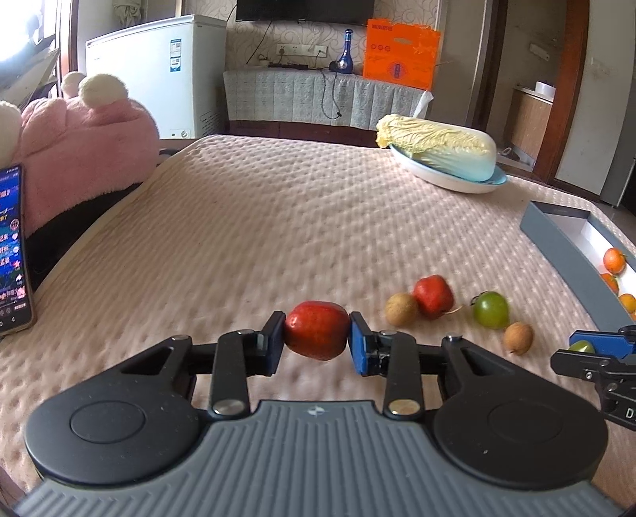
Query: How far off is point (286, 267) from whoever took this picture?
Result: 24.1 cm
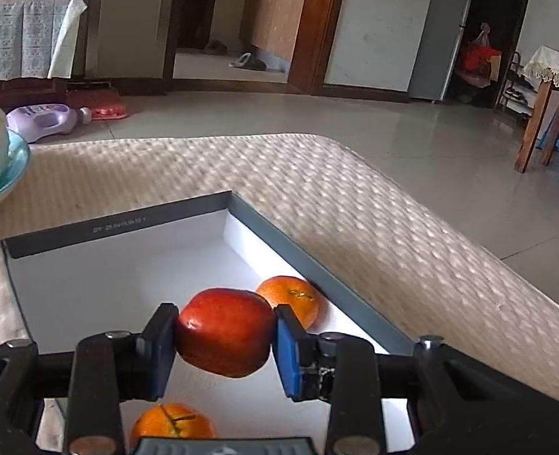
Query: How far off is point (159, 322) from whoever took this picture?
Result: 12.2 cm
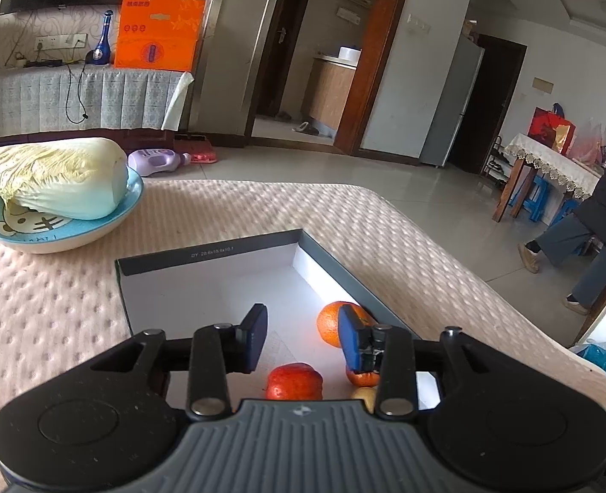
Query: How far off is point (429, 83) from whoever took this picture?
Result: 254.2 cm
